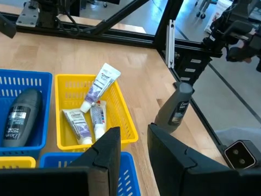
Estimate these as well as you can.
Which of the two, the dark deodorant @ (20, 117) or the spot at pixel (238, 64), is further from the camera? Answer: The spot at pixel (238, 64).
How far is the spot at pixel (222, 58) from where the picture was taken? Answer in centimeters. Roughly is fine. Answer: 300 cm.
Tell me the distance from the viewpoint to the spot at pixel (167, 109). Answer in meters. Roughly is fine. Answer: 0.31 m.
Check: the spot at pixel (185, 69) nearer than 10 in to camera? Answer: No.
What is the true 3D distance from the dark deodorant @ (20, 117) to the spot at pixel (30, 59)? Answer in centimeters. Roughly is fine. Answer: 22 cm.
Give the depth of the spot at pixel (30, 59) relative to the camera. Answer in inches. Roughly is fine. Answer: 16 in.
